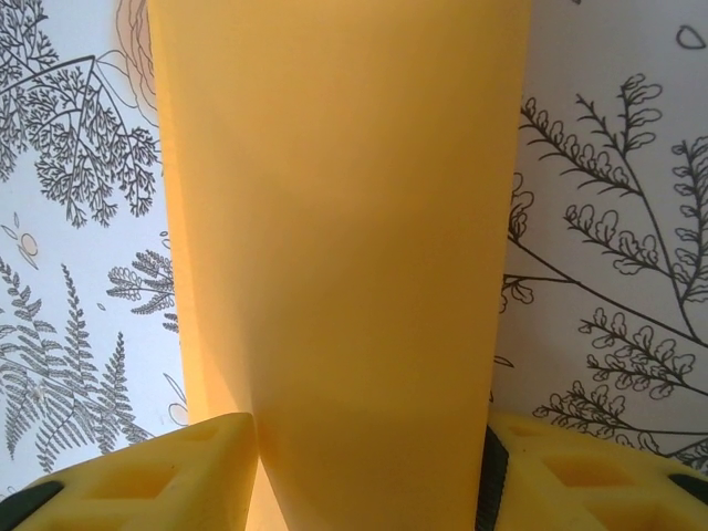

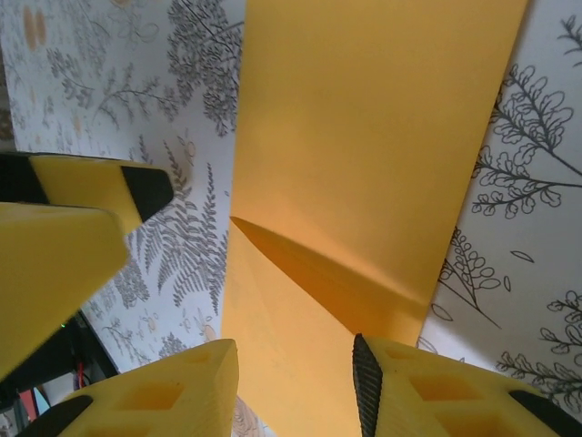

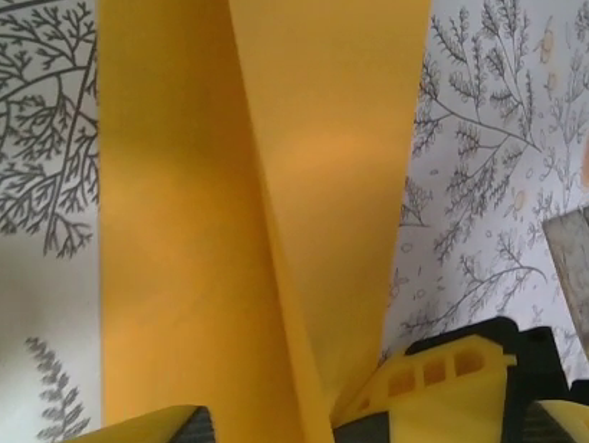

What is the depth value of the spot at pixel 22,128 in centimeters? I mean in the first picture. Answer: 12.4 centimetres
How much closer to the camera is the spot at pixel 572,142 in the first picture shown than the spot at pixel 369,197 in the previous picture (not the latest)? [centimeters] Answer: 3.9 centimetres
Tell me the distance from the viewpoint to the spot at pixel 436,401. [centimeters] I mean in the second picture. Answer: 6.0 centimetres
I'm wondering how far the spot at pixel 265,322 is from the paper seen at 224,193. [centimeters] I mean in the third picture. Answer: 3.9 centimetres
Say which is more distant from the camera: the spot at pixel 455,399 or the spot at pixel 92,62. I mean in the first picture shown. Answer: the spot at pixel 92,62
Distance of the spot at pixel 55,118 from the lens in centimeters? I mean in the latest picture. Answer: 10.0 centimetres
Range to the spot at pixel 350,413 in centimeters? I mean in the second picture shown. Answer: 12.8 centimetres
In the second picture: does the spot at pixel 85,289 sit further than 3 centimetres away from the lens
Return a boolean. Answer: true
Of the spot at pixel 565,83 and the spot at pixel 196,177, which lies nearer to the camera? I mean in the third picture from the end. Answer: the spot at pixel 565,83
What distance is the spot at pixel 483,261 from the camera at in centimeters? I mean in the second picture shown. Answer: 9.0 centimetres
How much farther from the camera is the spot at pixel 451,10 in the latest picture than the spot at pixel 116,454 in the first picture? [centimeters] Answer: 10.2 centimetres
